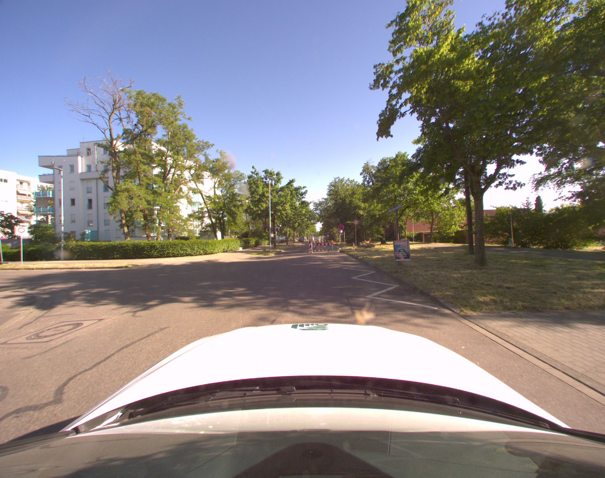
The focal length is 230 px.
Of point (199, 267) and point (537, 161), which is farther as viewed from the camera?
point (199, 267)

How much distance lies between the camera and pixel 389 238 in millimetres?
59061

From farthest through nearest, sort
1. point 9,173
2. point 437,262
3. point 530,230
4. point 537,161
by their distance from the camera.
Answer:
point 9,173
point 530,230
point 437,262
point 537,161

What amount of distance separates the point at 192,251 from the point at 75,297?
15.1 metres

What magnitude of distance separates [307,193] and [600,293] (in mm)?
29686

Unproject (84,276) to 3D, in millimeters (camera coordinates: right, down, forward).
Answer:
(-11486, 1994, 11703)

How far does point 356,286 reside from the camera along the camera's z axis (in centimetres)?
706

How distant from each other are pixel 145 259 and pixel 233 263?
9.91 meters

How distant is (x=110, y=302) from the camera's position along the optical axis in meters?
6.34

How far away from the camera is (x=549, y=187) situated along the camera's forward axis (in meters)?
20.7

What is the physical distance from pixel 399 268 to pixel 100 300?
10.0m

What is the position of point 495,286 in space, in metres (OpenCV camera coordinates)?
(4.72, 1.21, 5.67)

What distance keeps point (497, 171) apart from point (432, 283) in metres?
6.66

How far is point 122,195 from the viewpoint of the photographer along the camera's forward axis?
21.3m

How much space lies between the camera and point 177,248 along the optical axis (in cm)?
2114

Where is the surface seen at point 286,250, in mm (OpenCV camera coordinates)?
(-2864, 1803, 31605)

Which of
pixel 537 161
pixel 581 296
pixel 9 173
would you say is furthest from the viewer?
pixel 9 173

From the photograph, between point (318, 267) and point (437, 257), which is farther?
point (437, 257)

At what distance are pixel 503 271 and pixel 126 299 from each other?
1167 cm

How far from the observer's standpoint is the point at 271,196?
102ft

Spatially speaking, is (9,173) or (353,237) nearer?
(353,237)

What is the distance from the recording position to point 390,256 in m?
14.3

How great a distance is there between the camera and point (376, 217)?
103 feet
